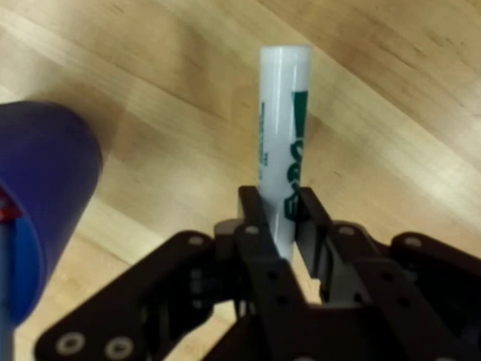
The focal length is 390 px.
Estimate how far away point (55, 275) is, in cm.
23.7
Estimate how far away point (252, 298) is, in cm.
9.0
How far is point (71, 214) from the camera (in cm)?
14.8
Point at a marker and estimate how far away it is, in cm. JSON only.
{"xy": [283, 59], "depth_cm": 13.5}
